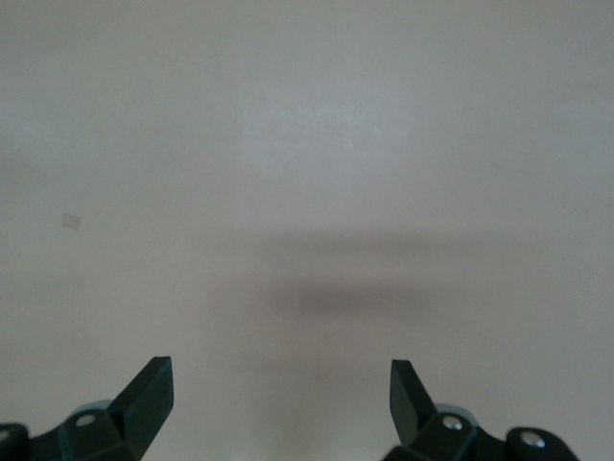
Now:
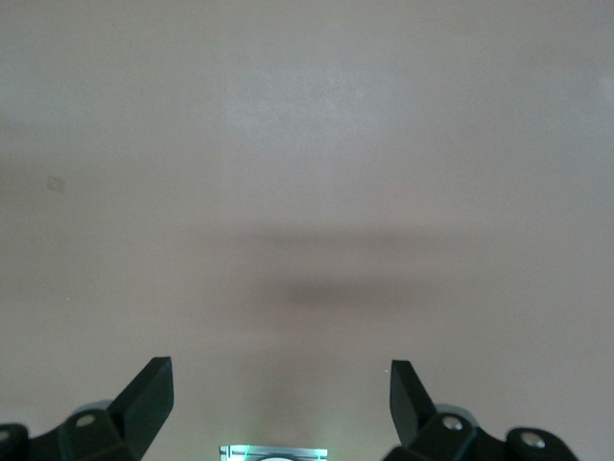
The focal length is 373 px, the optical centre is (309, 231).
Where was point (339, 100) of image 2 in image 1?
[357, 138]
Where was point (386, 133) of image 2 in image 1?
[405, 172]
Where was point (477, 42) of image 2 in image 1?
[501, 79]
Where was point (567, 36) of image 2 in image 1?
[597, 72]
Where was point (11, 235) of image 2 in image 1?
[26, 271]
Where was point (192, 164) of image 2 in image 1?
[206, 202]
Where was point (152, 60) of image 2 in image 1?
[168, 98]
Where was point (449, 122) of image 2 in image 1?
[472, 160]
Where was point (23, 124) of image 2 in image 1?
[41, 161]
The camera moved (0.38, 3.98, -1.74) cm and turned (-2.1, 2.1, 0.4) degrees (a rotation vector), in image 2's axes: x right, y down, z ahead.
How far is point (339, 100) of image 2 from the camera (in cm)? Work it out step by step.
In image 1: (357, 138)
Lens distortion: small
Corrected for the turn = (357, 138) rotated by (2.1, -2.1, -0.4) degrees = (343, 123)
Shift in y = 123 - 100 = 23 px
Pixels from centre = 123 - 231 = -108 px
Depth = (focal length * move down - pixels from centre * move ahead) / shift = (373 * 3.98 - (-108) * (-1.74)) / 23 = (1484.54 - 187.92) / 23 = 1296.62 / 23 = 56.4 cm
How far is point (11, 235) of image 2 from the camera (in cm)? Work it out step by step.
In image 1: (26, 271)
Lens distortion: small
Corrected for the turn = (26, 271) rotated by (2.1, -2.1, -0.4) degrees = (5, 260)
Shift in y = 260 - 235 = 25 px
Pixels from centre = 260 - 231 = 29 px
Depth = (focal length * move down - pixels from centre * move ahead) / shift = (373 * 3.98 - 29 * (-1.74)) / 25 = (1484.54 - (-50.46)) / 25 = 1535 / 25 = 61.4 cm
